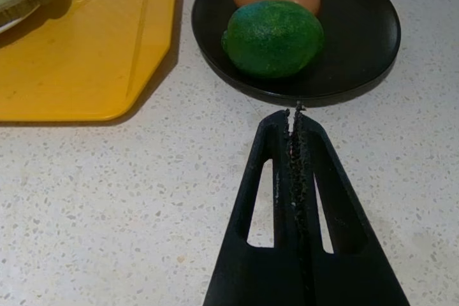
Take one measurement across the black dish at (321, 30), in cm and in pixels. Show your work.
Real span: about 19.7 cm
Edge pixels: (192, 24), (399, 34)
Span in pixels = sqrt((399 - 192)^2 + (34 - 24)^2) = 207 px
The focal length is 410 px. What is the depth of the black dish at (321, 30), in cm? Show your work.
Depth = focal length * real span / span in pixels = 410 * 19.7 / 207 = 39.0 cm
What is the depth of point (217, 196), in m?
0.312
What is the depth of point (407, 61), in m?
0.396
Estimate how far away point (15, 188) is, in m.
0.306
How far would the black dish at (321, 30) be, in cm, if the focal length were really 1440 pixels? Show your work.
Depth = focal length * real span / span in pixels = 1440 * 19.7 / 207 = 137.0 cm
